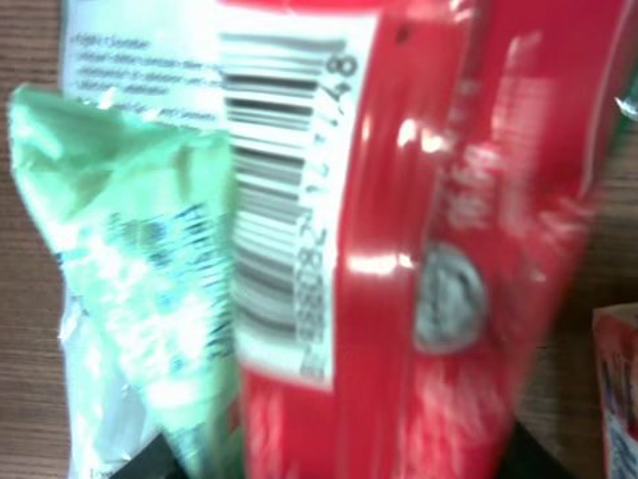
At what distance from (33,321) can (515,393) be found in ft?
0.505

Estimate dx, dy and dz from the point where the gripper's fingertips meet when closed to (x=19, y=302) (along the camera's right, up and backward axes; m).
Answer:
(-0.105, 0.013, -0.054)

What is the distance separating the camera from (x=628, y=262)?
0.109 meters

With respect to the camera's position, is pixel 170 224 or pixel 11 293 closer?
pixel 170 224

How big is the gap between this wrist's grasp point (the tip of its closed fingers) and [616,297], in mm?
78

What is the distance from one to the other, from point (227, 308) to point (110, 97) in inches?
2.89

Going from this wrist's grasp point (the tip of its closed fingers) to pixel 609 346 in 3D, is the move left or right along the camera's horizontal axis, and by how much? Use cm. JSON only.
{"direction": "right", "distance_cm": 6.7}

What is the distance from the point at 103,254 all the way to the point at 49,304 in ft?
0.300

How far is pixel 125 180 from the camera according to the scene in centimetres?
7.3

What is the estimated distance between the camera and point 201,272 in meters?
0.074

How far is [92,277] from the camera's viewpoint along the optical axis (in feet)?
0.245

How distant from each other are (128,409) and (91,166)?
7.7 cm

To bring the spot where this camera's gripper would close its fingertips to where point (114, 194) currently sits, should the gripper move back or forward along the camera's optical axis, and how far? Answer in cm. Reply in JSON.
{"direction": "back", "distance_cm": 2.2}

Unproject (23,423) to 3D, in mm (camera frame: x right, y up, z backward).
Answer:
(-101, -64, -157)

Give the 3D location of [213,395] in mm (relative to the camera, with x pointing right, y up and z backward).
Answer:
(-17, -25, -71)

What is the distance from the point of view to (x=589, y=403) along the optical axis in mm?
117

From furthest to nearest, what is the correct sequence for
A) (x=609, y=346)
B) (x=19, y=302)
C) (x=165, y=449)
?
(x=19, y=302)
(x=609, y=346)
(x=165, y=449)

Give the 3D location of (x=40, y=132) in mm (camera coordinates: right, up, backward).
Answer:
(-44, 17, -72)

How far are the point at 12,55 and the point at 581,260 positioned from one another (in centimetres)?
17.6

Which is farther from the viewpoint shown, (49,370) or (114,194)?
(49,370)

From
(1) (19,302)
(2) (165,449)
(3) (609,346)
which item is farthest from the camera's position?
(1) (19,302)

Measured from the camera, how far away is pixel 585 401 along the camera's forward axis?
0.117 m

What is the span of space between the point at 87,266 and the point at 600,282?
0.121m

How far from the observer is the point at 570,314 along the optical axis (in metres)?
0.114

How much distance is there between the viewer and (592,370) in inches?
4.54

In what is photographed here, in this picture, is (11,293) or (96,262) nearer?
(96,262)

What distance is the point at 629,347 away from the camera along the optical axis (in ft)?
0.306
